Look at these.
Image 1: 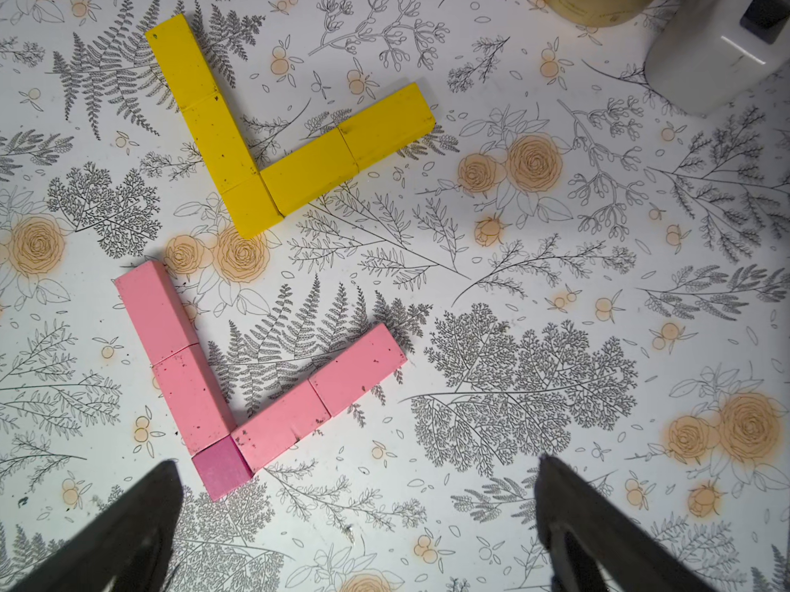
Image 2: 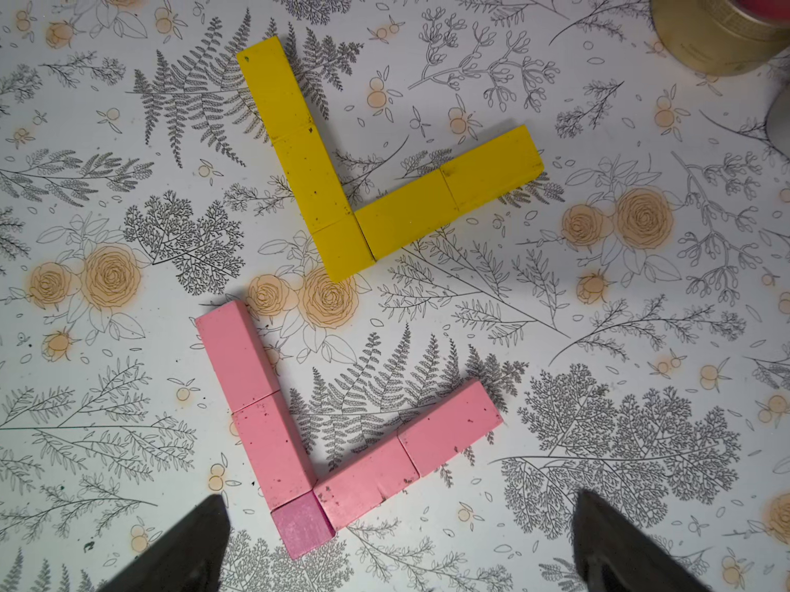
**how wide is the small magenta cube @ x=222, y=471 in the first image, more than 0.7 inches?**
Yep

